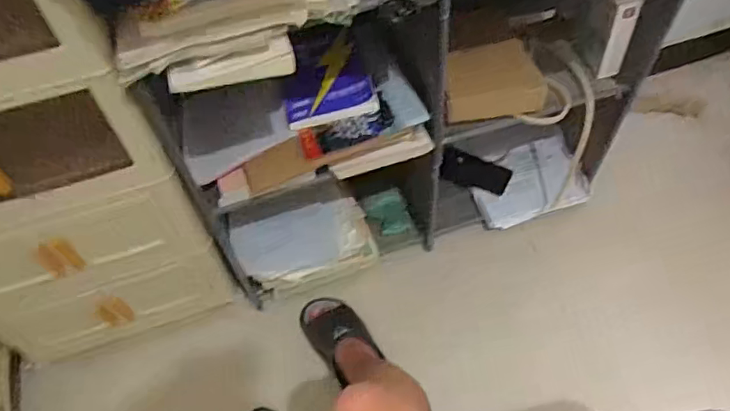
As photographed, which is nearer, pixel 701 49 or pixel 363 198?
pixel 363 198

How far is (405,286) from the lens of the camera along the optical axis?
45.92 inches

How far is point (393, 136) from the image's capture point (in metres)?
0.851

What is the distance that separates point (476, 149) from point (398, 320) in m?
0.407

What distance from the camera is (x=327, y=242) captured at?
1.047 m

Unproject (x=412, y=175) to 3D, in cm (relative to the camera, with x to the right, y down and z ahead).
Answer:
(9.9, -6.3, 114.2)

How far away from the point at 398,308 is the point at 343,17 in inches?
27.23

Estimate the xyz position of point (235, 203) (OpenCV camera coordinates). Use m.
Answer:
(-0.204, -0.004, 0.865)

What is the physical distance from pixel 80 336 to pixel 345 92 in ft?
2.184

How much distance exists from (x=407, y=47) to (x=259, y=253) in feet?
1.486

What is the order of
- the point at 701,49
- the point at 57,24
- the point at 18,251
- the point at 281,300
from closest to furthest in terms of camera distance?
the point at 57,24 → the point at 18,251 → the point at 281,300 → the point at 701,49

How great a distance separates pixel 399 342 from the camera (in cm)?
116.5

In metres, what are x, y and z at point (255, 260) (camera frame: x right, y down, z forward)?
(-0.201, 0.102, 1.016)

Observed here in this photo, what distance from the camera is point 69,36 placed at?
1.859 feet

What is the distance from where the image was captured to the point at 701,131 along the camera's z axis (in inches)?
52.77

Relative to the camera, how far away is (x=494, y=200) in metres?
1.167

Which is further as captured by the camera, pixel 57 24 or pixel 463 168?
pixel 463 168

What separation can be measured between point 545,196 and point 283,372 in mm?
663

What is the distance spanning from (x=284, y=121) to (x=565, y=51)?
0.539m

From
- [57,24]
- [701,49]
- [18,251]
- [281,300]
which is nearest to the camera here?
[57,24]

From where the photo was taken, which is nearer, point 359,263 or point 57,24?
point 57,24

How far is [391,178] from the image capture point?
1.146 m

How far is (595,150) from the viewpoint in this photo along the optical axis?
1.145 metres
